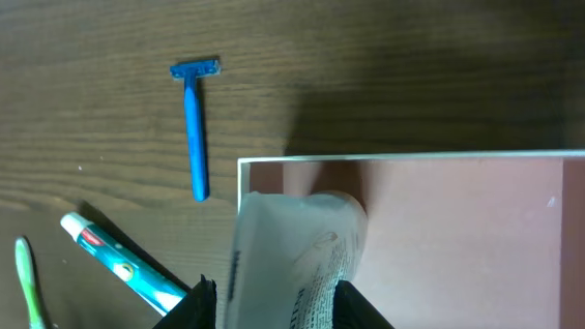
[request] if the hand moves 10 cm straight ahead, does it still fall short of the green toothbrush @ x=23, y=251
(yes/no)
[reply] Yes
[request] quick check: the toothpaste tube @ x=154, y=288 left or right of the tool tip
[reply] left
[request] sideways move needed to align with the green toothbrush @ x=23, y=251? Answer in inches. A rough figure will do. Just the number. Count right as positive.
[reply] -10
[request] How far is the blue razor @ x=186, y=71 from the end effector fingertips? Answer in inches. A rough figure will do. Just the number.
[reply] 9
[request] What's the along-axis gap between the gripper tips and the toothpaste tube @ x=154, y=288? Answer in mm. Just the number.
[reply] 150
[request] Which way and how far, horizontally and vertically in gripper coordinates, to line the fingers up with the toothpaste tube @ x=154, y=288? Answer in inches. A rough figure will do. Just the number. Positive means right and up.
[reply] -4, -5
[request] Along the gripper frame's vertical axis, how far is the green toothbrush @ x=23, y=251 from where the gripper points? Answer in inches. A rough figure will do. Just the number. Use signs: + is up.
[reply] -5
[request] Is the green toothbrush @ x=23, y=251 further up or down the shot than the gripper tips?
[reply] Up
